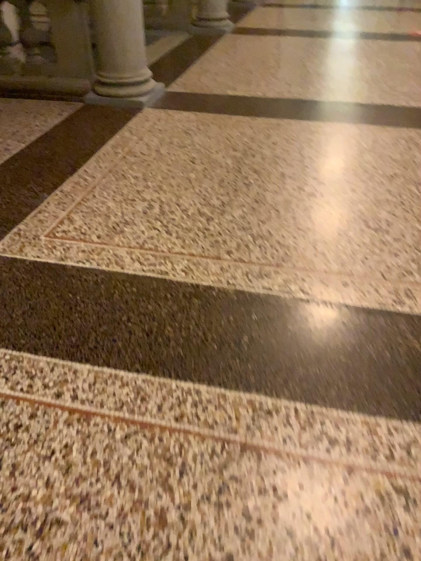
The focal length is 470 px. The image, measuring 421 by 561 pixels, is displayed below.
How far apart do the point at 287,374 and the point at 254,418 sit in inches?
8.7

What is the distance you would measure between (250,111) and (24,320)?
9.37 feet

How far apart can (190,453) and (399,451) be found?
61 centimetres

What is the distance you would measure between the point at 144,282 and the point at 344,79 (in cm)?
386

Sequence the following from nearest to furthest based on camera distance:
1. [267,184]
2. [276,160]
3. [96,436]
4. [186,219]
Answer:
[96,436]
[186,219]
[267,184]
[276,160]

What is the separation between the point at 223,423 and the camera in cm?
146

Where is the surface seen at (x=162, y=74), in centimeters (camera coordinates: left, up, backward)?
(49, 207, -484)

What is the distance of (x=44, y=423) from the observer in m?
1.46

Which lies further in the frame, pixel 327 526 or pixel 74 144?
pixel 74 144

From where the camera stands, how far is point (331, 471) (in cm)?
133

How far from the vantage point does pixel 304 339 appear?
5.73ft

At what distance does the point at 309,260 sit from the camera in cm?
218

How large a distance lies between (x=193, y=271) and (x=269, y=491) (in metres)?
1.04

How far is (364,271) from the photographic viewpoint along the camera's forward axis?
211cm

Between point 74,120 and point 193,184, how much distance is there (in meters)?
1.52

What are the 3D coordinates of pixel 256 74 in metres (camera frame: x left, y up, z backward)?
(-0.50, 2.12, -4.96)

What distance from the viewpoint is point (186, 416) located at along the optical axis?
4.85ft

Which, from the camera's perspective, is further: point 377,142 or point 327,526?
point 377,142

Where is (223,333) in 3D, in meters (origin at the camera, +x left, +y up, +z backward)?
(-0.05, -0.22, -1.78)

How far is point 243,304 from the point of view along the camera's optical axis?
6.29 feet

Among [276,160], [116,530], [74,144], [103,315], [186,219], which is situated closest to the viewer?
[116,530]

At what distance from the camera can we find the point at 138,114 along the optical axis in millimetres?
3871

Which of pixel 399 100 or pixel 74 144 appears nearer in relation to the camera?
pixel 74 144
